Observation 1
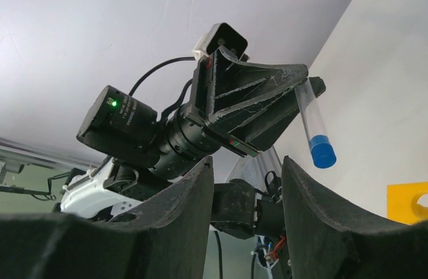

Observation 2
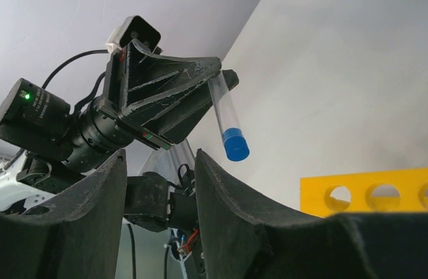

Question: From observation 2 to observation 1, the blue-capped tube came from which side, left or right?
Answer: Left.

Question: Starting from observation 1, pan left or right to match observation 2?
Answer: Right.

